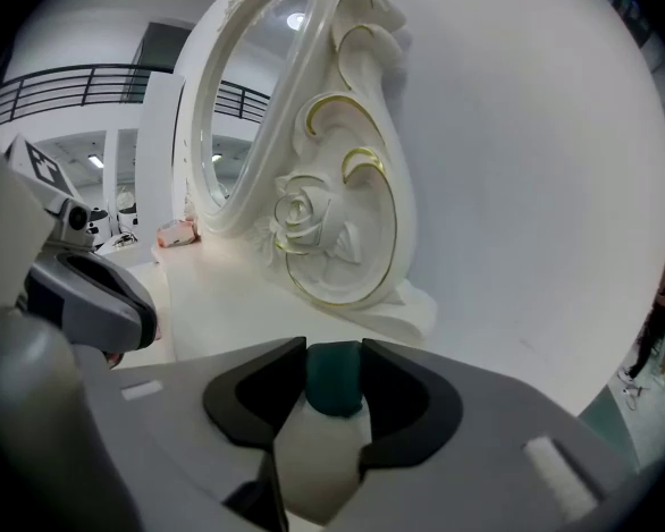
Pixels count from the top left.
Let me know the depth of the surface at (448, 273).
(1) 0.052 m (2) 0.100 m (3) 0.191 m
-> 2
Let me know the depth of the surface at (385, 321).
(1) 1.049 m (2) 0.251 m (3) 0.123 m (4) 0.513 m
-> 3
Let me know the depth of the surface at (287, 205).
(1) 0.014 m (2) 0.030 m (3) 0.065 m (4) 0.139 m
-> 4
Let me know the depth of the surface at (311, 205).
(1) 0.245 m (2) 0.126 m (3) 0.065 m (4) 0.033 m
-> 2
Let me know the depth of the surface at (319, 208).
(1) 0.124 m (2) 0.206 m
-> 1
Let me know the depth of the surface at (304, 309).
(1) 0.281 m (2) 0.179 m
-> 2
